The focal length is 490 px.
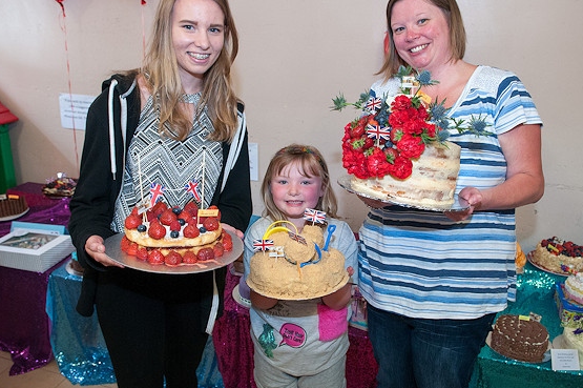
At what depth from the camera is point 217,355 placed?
2.76 m

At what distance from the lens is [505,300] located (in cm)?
161

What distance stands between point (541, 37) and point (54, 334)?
3421mm

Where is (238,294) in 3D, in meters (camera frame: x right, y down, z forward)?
(-0.28, 0.54, 2.60)

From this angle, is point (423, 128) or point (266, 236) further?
point (266, 236)

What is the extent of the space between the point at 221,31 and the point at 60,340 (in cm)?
237

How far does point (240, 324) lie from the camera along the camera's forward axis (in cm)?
266

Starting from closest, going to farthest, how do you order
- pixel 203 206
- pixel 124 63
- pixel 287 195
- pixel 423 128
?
pixel 423 128, pixel 203 206, pixel 287 195, pixel 124 63

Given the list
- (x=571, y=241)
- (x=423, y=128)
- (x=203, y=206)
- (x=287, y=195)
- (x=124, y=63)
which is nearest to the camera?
(x=423, y=128)

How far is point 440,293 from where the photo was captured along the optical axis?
1581 mm

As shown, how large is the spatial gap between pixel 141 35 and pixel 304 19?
1.26 meters

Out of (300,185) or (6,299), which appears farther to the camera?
(6,299)

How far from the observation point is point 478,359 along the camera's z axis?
2230 mm

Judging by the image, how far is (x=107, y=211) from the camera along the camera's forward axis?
1.69 meters

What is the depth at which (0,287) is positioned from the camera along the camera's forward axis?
319cm

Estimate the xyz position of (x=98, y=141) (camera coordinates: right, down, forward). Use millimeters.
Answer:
(-618, -168, 1570)

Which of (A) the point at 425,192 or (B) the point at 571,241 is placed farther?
(B) the point at 571,241

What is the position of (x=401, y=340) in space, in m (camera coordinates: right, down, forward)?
(0.40, 0.52, 1.74)

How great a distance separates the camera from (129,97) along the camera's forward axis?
64.4 inches

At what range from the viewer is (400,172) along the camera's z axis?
5.06 ft

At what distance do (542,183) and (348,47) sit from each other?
186 cm

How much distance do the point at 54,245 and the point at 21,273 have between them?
27 centimetres

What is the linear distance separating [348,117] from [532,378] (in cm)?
183
